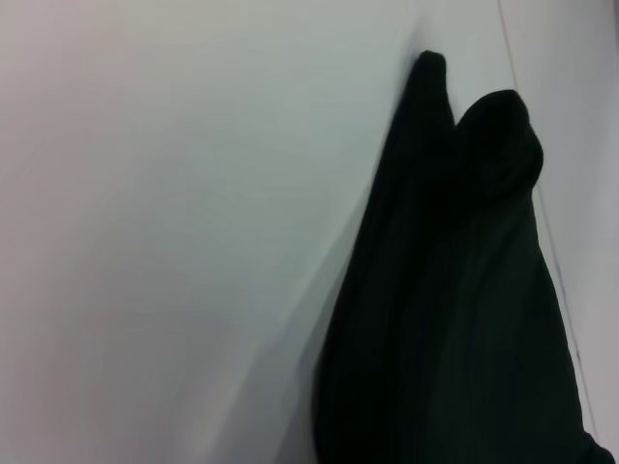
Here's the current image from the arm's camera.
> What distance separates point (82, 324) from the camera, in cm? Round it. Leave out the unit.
13
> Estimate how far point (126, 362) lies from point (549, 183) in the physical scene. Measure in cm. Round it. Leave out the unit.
43
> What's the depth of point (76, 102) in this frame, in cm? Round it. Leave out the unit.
13
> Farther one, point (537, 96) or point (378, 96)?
point (537, 96)
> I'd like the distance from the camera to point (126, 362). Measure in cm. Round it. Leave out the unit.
14
